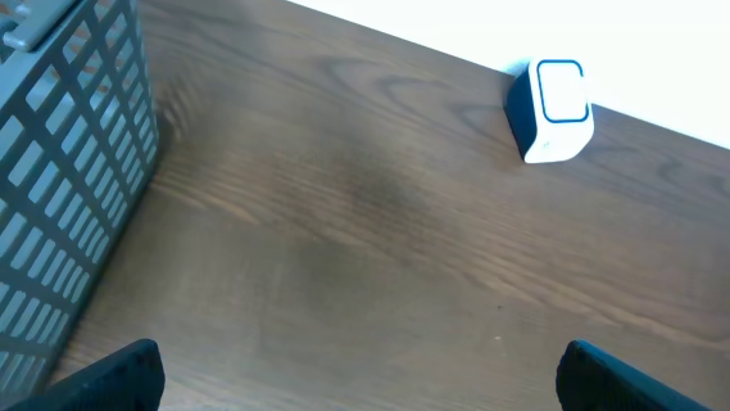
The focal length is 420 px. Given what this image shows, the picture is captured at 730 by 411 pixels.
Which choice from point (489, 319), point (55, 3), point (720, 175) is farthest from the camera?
point (720, 175)

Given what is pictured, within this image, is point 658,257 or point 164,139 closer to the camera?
point 164,139

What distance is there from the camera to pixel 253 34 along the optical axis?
22.62 inches

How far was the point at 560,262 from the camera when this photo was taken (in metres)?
0.523

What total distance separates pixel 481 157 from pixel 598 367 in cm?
50.8

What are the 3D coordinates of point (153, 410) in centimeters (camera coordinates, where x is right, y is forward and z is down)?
(-5.0, 9.6, 4.8)

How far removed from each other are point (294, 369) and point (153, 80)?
0.384 meters

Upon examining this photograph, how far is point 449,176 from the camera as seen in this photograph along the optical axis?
54.2 centimetres

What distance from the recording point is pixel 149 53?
1.726 ft

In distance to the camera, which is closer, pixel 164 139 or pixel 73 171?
pixel 73 171

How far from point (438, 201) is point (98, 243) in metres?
0.366

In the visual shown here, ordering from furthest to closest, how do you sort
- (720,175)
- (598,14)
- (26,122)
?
(720,175) > (598,14) > (26,122)

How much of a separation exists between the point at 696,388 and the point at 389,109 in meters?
0.503

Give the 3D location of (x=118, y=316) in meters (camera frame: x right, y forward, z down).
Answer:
(-0.237, 0.391, 0.107)

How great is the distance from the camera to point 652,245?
565 mm

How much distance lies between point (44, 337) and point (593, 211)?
24.43 inches

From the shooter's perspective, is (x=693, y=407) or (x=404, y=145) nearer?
(x=693, y=407)

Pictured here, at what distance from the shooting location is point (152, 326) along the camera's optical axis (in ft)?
1.293

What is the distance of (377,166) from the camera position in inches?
20.72

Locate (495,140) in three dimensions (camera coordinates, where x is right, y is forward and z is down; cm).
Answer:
(18.1, 58.4, -9.0)

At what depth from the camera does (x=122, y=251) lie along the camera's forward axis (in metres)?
0.418

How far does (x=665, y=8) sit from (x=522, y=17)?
16.4cm

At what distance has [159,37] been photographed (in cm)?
53.9
